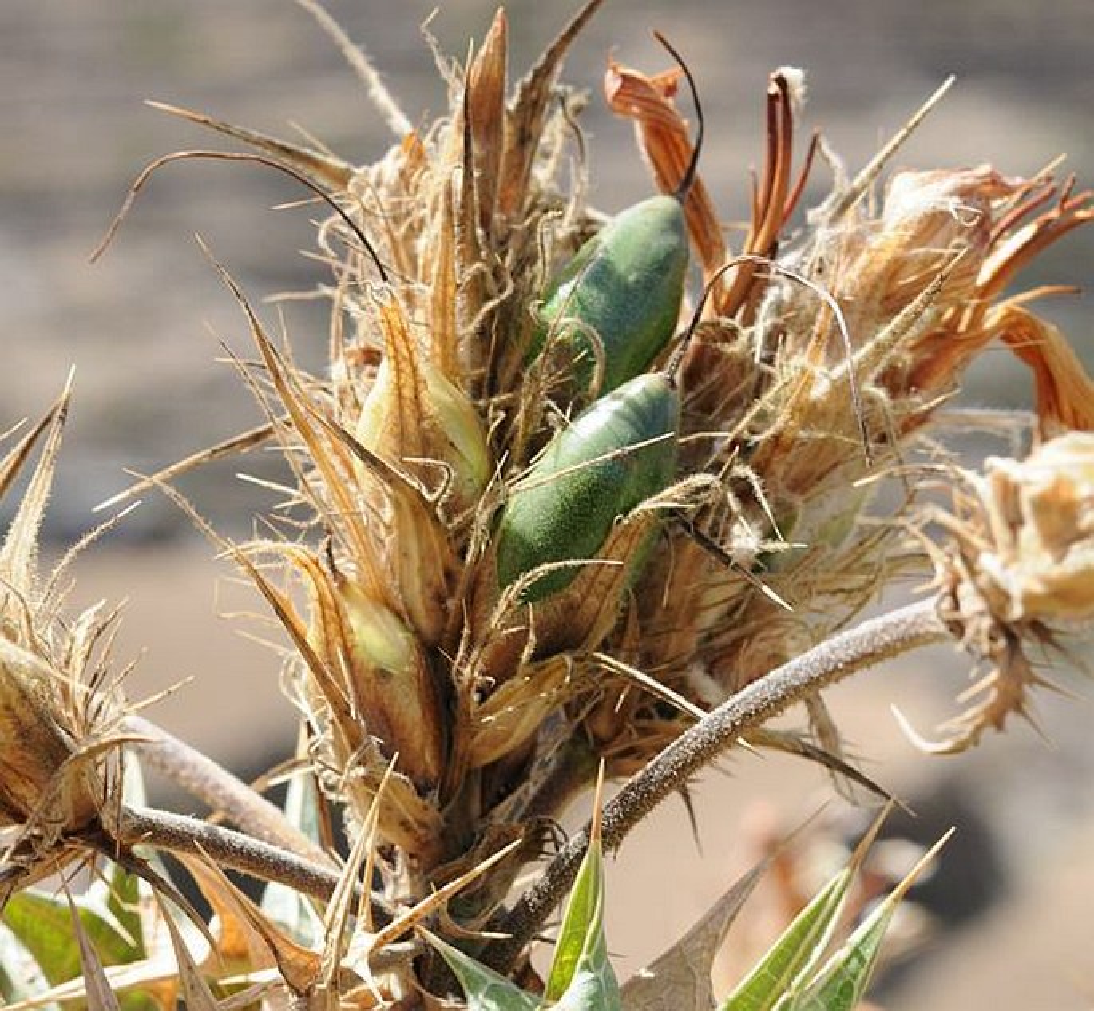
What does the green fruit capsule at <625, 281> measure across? roughly 1.0 centimeters
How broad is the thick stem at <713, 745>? I'd say 0.3 centimeters.
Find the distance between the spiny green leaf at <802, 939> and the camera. Approximately 23.6 centimeters.
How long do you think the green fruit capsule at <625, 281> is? It measures roughly 2.8 centimeters.
